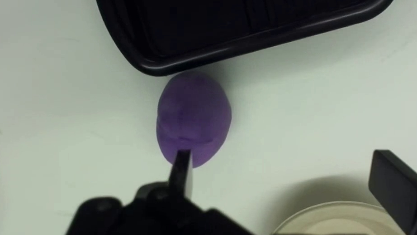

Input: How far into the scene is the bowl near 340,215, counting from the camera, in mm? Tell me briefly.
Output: Around 288mm.
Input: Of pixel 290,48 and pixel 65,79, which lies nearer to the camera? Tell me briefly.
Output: Pixel 290,48 is nearer the lens.
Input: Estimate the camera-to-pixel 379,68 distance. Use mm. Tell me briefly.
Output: The camera is 292mm from pixel 379,68.
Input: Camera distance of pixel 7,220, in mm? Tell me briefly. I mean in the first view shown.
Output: Its depth is about 417mm.
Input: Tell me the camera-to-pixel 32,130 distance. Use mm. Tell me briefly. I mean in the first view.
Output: Around 379mm.
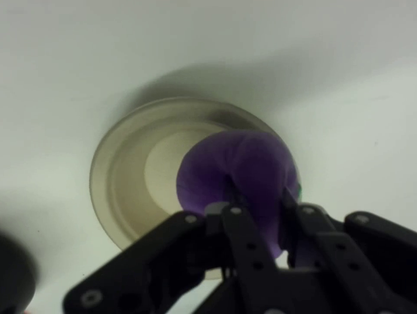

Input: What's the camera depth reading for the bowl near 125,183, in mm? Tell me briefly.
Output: 254mm, roughly.
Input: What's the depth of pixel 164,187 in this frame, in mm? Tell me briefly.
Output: 276mm.
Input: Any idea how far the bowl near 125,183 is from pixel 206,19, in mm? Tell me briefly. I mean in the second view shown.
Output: Approximately 136mm.
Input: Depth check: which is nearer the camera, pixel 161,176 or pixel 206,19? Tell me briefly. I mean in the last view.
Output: Pixel 206,19 sits closer.
